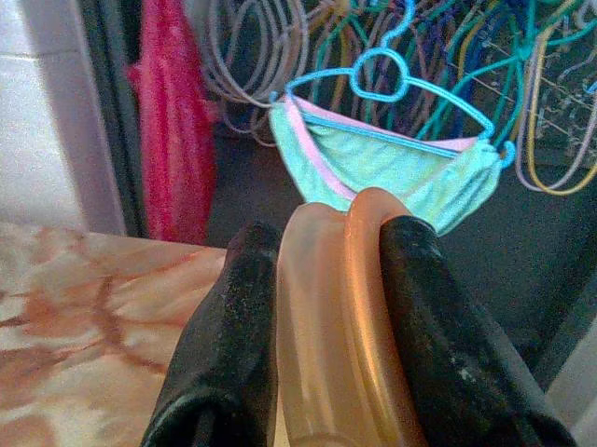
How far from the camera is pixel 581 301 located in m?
0.729

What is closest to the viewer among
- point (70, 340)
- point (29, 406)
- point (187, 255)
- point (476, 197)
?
point (29, 406)

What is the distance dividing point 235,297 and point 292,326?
14 millimetres

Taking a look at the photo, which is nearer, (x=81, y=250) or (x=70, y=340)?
(x=70, y=340)

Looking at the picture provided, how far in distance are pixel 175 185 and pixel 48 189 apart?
0.208 metres

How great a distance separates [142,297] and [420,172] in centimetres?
32.5

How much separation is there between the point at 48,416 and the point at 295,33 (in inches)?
19.95

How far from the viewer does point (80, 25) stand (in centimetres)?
47.5

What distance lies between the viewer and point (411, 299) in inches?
2.61

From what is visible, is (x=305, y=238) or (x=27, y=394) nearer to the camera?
(x=305, y=238)

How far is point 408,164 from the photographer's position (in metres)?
0.448

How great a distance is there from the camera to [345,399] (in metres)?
0.068

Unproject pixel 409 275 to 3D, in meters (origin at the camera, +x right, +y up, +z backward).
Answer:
(0.020, -0.010, -0.070)

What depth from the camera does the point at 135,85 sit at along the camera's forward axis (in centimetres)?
50.5

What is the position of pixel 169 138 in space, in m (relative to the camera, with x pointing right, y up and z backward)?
(-0.175, 0.110, -0.492)

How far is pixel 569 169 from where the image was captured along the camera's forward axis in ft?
1.982

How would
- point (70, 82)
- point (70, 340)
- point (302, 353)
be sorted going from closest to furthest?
point (302, 353) → point (70, 340) → point (70, 82)

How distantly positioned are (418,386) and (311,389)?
0.019 m

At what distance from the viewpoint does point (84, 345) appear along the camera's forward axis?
0.884 feet

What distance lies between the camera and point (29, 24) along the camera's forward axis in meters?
0.440

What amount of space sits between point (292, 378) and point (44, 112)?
56.8 centimetres

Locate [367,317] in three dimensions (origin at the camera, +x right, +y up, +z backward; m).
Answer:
(0.012, -0.018, -0.071)
